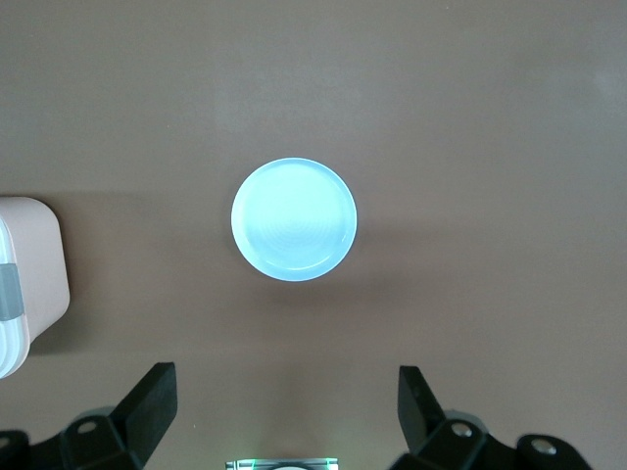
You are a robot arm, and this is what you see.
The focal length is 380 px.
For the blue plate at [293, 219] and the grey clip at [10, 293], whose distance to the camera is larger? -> the blue plate
